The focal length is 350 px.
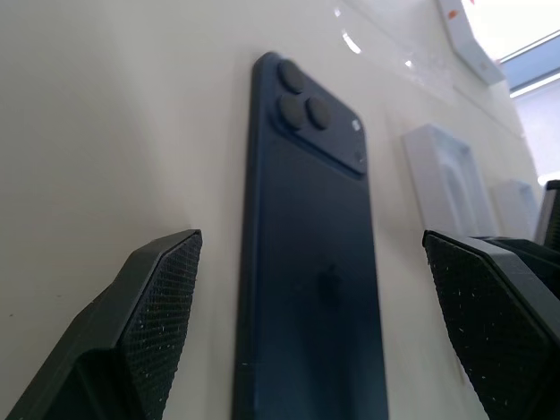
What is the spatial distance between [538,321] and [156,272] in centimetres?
6.9

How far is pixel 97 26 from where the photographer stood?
109 mm

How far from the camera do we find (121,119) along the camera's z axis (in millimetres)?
106

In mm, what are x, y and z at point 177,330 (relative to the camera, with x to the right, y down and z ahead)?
(-24, 28, 82)

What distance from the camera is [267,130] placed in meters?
0.139

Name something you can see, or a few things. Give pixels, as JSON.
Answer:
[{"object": "phone", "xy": [312, 264]}]

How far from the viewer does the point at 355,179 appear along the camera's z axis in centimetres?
18.2

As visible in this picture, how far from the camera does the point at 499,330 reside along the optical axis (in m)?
0.067

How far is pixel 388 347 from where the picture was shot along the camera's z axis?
175mm

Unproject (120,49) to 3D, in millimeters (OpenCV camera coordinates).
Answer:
(-51, -52, 113)

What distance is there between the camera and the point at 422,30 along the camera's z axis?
0.384 m

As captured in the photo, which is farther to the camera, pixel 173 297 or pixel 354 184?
pixel 354 184

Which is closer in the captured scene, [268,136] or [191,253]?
[191,253]

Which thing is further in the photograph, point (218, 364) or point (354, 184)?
point (354, 184)

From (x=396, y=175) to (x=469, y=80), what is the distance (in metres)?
0.340

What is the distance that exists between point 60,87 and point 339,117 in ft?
0.410

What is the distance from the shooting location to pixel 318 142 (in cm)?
16.1
